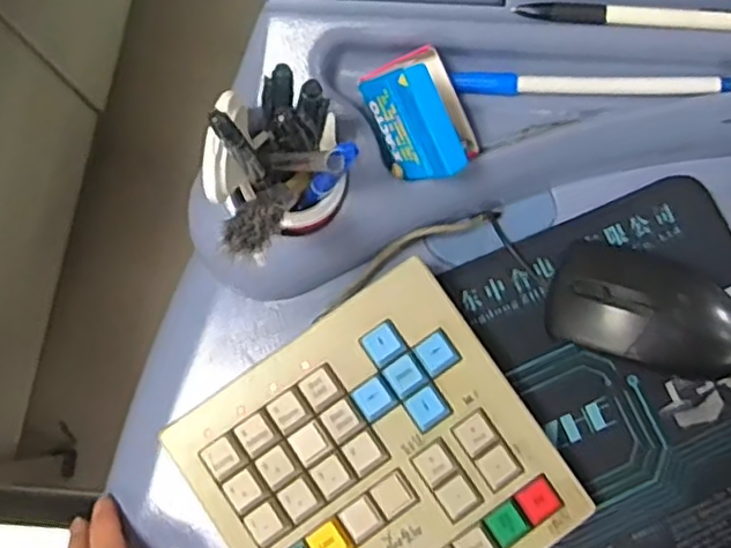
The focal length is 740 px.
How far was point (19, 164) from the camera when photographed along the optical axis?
3.220ft

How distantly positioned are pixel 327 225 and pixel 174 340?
11.5 cm

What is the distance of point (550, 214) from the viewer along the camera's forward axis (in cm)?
41.1

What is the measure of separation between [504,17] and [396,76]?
0.07 metres

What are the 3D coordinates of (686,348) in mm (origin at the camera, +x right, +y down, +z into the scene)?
(165, 38, 365)

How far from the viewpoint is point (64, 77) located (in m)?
1.03

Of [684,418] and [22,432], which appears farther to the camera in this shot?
[22,432]

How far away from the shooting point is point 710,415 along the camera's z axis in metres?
0.38

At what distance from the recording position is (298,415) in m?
0.37

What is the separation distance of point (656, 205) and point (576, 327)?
90 millimetres

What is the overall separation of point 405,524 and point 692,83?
0.878 ft

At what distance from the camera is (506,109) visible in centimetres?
38.2

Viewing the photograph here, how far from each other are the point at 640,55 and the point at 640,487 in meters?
0.23

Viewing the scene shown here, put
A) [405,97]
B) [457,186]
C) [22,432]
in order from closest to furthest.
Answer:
[405,97]
[457,186]
[22,432]

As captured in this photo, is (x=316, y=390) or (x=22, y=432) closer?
(x=316, y=390)

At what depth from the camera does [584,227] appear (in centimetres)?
40.7

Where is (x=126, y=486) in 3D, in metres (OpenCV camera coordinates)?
(-0.124, 0.112, 0.412)

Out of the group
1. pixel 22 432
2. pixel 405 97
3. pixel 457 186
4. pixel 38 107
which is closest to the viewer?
pixel 405 97

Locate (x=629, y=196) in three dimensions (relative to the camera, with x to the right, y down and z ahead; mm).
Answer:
(152, -44, 408)

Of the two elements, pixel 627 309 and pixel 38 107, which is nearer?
pixel 627 309

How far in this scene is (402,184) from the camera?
0.38 m

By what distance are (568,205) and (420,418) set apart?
14.8 centimetres

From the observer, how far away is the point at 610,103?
381mm
